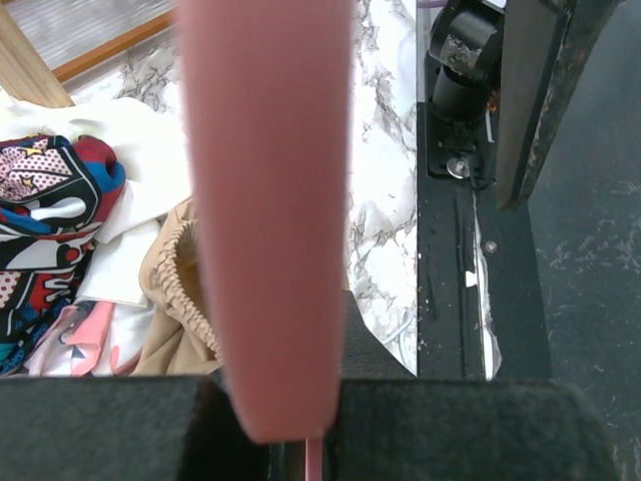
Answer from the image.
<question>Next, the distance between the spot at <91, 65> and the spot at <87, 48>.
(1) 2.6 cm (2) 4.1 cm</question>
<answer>2</answer>
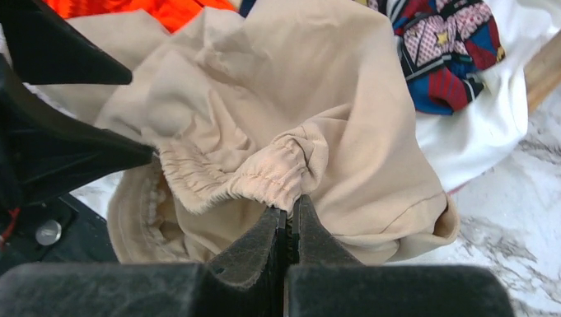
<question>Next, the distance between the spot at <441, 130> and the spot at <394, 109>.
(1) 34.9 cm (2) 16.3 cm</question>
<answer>2</answer>
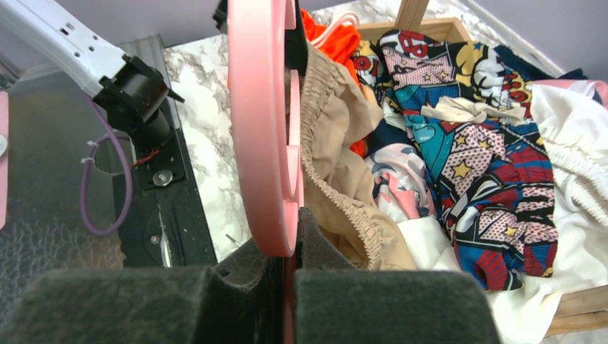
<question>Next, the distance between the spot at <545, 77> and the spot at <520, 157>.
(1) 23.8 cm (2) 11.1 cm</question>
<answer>1</answer>
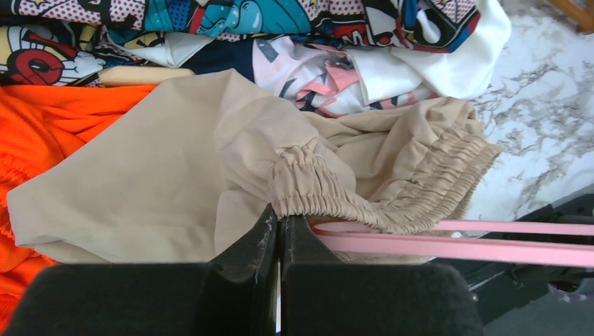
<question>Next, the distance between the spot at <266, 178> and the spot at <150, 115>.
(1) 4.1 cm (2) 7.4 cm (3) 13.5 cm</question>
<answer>3</answer>
